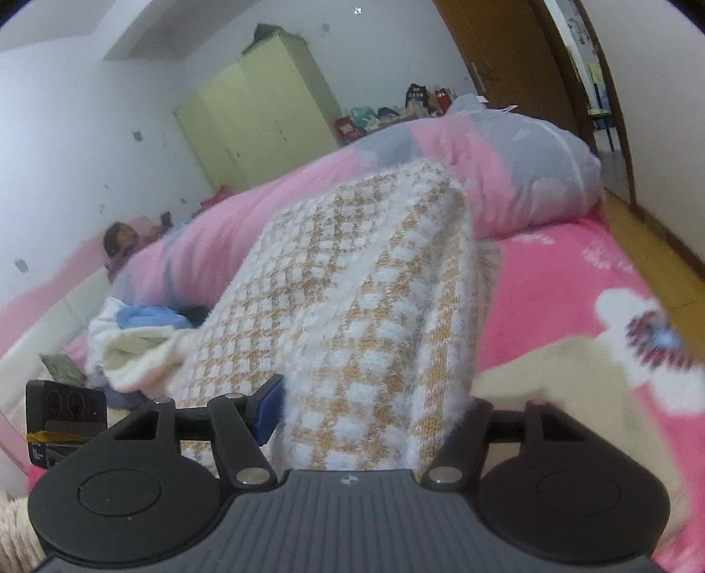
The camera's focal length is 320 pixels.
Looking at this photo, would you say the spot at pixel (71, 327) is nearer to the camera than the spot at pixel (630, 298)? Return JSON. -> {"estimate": false}
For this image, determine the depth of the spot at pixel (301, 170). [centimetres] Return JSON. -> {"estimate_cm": 74.8}
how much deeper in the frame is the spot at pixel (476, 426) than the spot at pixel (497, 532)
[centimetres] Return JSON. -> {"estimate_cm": 3.4}
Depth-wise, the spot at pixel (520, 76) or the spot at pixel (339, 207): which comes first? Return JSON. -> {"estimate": "spot at pixel (339, 207)"}
